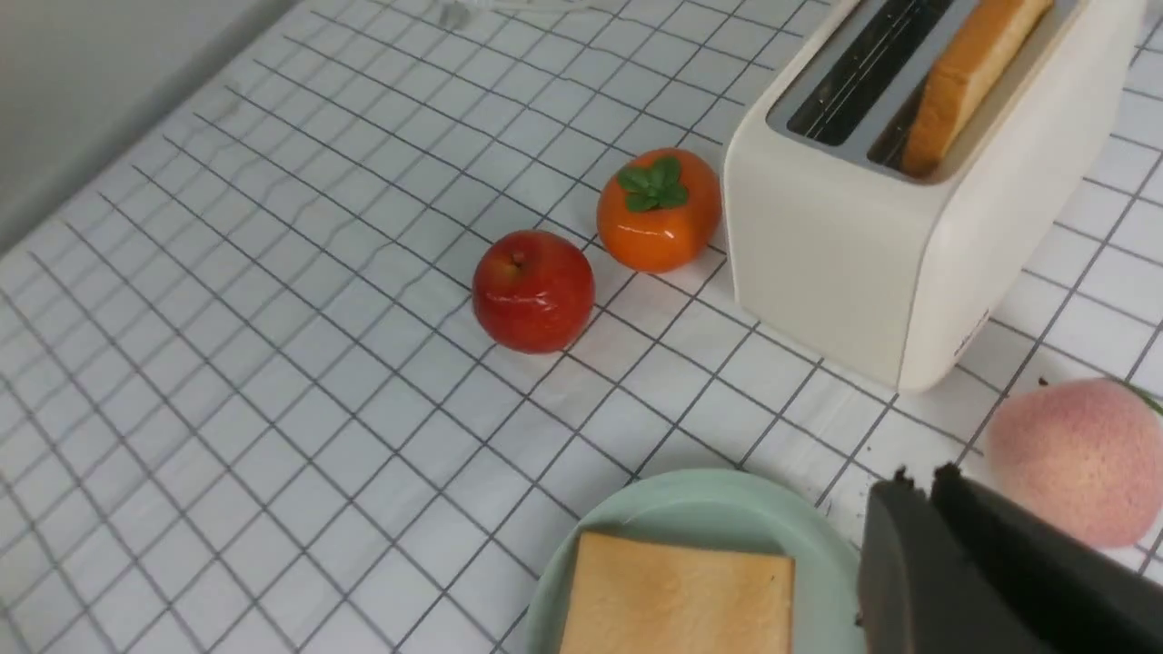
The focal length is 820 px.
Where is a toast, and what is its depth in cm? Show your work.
Location: (664, 598)
Opposite edges: (571, 592), (791, 602)
Apparent size = sqrt((791 - 571)^2 + (602 - 592)^2) = 220 px
Physical size ≈ 11.2 cm
Distance from the camera = focal length * physical size / apparent size = 820 * 11.2 / 220 = 41.7 cm
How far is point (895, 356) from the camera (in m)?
0.423
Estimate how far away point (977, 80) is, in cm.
33.2
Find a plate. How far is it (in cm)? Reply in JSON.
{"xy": [716, 510], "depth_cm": 46.7}
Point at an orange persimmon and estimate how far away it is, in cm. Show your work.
Location: (660, 205)
Opposite edges: (613, 257), (707, 163)
Apparent size = sqrt((707 - 613)^2 + (257 - 163)^2) = 133 px
Physical size ≈ 8.8 cm
Distance from the camera = focal length * physical size / apparent size = 820 * 8.8 / 133 = 54.3 cm
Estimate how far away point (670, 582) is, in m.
0.421
